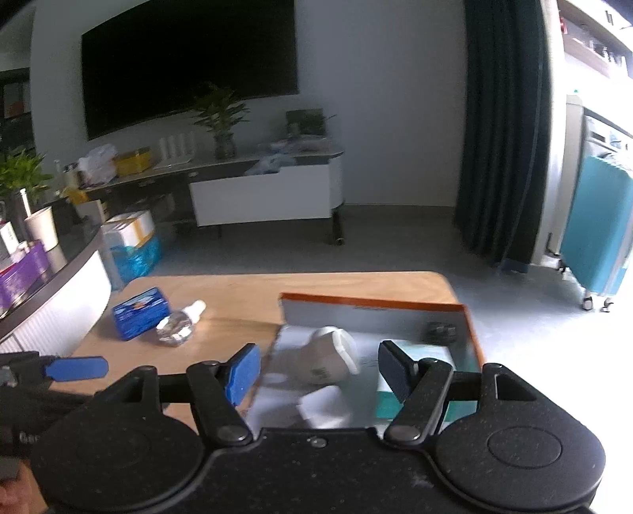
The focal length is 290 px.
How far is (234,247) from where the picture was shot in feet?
4.53

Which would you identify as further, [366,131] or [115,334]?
[366,131]

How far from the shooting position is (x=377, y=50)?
110.6cm

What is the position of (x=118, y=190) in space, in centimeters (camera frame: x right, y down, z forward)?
(-104.0, -46.0, 123.1)

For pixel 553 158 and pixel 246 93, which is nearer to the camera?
pixel 553 158

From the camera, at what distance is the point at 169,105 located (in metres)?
1.22

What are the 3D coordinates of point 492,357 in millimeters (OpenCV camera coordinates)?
(517, 232, 748)

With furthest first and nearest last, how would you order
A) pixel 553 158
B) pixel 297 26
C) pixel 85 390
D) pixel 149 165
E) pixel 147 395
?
1. pixel 149 165
2. pixel 297 26
3. pixel 553 158
4. pixel 85 390
5. pixel 147 395

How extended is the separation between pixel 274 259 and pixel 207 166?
51.3 cm

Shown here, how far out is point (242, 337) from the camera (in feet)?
1.17

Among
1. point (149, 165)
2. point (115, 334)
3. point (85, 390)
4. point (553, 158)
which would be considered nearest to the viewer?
point (85, 390)

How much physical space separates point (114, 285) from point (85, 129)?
1.39 m

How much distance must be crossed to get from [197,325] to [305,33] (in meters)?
1.45

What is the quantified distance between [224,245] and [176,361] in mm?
1157

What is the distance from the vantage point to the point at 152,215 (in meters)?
1.29

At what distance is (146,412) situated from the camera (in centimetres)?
5.8

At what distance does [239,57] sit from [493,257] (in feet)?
4.92

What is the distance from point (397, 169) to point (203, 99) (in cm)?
103.1

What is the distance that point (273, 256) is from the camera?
1289 millimetres

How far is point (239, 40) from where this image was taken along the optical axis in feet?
3.44

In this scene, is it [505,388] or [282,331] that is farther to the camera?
[282,331]

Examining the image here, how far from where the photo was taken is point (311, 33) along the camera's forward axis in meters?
1.07

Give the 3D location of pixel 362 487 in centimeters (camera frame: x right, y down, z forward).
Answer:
(0.8, 3.7, 4.2)
